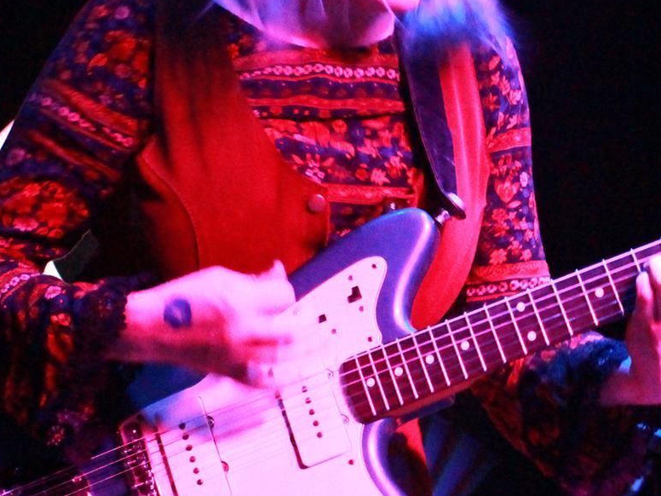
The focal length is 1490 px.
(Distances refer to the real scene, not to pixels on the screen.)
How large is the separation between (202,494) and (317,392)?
7.5 inches

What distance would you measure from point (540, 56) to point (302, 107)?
6.08 m

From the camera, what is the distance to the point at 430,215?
1.92 metres

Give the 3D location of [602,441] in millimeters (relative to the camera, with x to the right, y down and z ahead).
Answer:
(343, 243, 1861)

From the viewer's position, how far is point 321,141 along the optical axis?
1938 mm

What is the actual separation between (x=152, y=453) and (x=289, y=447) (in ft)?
0.53

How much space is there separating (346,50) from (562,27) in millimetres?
6144

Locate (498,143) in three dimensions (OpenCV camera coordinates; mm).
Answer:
(235, -146, 2075)

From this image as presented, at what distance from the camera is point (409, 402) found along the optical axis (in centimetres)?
184

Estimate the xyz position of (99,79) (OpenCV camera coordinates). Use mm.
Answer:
(-287, -209, 1880)

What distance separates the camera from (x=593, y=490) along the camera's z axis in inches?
74.3

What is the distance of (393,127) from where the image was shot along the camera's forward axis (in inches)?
78.2

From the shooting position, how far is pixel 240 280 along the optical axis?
5.49 feet

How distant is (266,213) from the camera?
1.86 meters

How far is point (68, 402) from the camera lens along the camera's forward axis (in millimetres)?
1751

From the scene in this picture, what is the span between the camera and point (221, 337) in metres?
1.66

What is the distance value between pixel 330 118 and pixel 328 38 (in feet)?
0.40

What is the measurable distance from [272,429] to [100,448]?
0.67 ft
